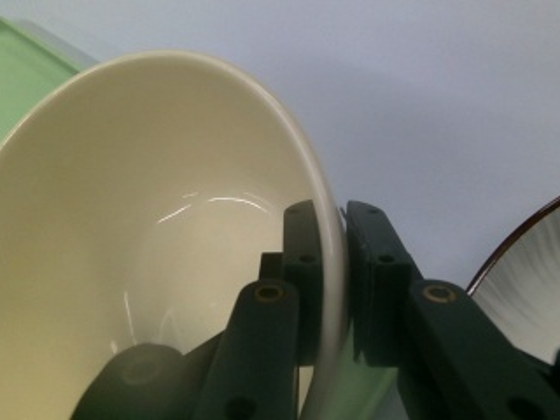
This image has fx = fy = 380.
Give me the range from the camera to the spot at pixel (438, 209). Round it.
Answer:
15 centimeters
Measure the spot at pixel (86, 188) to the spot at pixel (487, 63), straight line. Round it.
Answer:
17 centimeters
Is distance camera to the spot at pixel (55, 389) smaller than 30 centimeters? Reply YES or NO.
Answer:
YES
